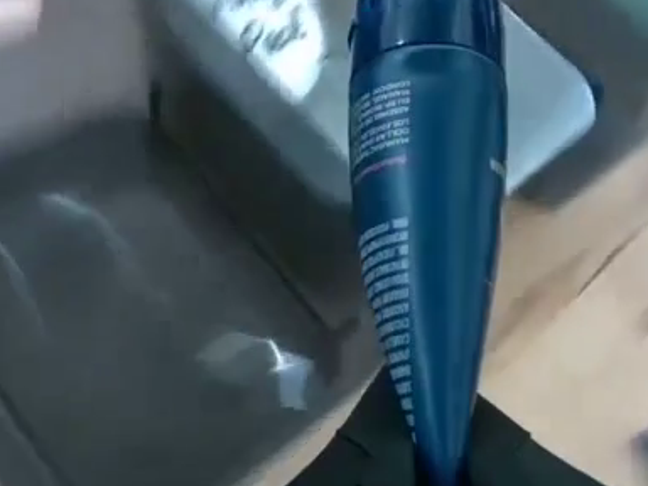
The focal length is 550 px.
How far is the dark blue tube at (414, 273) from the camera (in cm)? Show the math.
Real span ≈ 2.0 cm
Opposite edges: (363, 273), (493, 273)
Span in the image = 493 − 363 = 130 px
Depth = focal length × real span / span in the image = 550 × 2.0 / 130 = 8.5 cm
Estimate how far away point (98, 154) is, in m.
0.254
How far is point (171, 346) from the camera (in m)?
0.226
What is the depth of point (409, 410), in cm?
8.0
